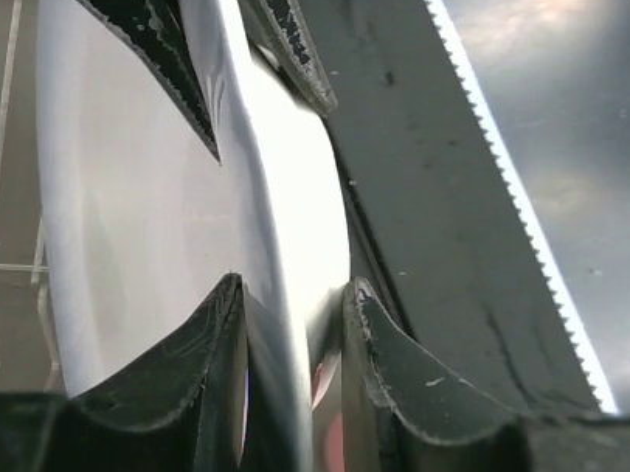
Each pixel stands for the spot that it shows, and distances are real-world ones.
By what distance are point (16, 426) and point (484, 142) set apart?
0.461m

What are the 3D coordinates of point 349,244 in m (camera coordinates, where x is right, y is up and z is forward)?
(0.025, -0.006, 0.440)

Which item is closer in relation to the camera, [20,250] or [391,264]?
[20,250]

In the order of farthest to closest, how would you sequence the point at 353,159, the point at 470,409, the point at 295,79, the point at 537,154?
the point at 537,154
the point at 353,159
the point at 295,79
the point at 470,409

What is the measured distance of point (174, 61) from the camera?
114 mm

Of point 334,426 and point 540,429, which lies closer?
point 540,429

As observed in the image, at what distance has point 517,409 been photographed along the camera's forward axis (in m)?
0.439

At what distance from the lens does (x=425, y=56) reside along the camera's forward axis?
46.2 centimetres

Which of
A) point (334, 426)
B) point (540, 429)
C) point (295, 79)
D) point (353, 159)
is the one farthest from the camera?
point (353, 159)

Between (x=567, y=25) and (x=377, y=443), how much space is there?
1.694ft

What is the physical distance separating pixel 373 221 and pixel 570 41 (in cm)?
23.8

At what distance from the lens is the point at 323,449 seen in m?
0.400

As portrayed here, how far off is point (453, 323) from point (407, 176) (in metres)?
0.110

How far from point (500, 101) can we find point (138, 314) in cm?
36.8

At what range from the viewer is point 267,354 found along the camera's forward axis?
9.9 cm

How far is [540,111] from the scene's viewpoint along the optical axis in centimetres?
48.3

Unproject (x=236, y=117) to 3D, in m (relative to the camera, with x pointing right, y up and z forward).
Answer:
(-0.013, 0.020, 0.100)

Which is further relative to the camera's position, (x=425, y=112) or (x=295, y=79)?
(x=425, y=112)

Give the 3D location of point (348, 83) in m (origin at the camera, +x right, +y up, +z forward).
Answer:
(0.024, 0.112, 0.442)

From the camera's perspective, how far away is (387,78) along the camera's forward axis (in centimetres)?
45.1

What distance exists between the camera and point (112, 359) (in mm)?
198

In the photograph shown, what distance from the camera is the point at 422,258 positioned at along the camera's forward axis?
437 millimetres

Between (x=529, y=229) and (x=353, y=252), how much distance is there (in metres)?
0.137
